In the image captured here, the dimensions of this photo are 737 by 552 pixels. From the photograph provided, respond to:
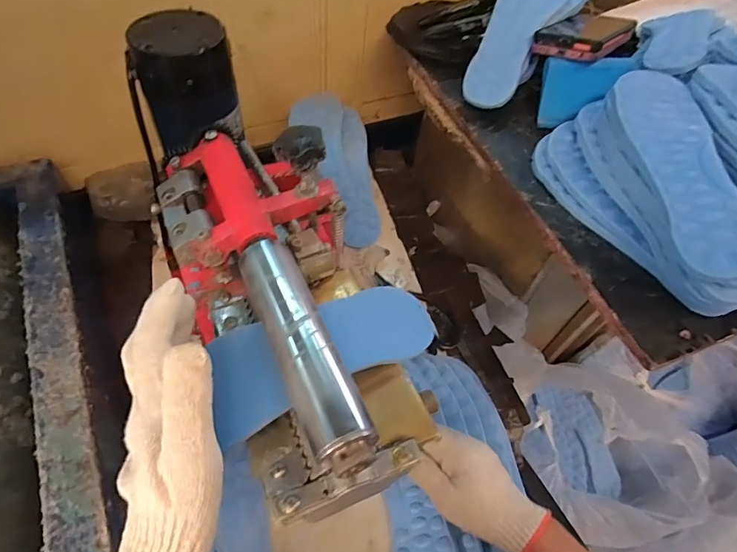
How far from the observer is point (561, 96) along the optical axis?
1.777 feet

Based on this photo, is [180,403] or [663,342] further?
[663,342]

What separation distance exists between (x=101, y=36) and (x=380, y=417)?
0.525 meters

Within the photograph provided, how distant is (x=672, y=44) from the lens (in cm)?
55.4

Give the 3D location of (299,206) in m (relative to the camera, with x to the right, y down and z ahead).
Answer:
(-0.056, -0.055, 0.364)

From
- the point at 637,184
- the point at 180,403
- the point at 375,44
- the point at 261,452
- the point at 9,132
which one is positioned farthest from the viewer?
the point at 375,44

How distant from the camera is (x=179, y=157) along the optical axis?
15.67 inches

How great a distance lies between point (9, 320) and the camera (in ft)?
1.485

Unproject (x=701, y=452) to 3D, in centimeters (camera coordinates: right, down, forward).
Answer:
(51.3, 27.4, 70.0)

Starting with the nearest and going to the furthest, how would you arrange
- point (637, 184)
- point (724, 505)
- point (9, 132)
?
point (637, 184)
point (9, 132)
point (724, 505)

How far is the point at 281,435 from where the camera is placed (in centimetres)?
29.3

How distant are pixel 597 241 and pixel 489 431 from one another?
0.736 feet

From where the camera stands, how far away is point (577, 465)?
2.671 feet

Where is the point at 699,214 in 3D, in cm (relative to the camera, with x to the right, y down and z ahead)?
(26.5, -4.8, 37.5)

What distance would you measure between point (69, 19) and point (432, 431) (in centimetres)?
56.2

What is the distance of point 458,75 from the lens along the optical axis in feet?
1.918

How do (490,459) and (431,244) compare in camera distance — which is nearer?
(490,459)

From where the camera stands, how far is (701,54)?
0.520m

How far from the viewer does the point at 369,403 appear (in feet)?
1.042

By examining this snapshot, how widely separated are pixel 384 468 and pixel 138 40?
407mm

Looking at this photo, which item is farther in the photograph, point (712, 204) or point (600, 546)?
point (600, 546)

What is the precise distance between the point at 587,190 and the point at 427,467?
1.049 ft

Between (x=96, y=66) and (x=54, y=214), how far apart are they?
7.10 inches
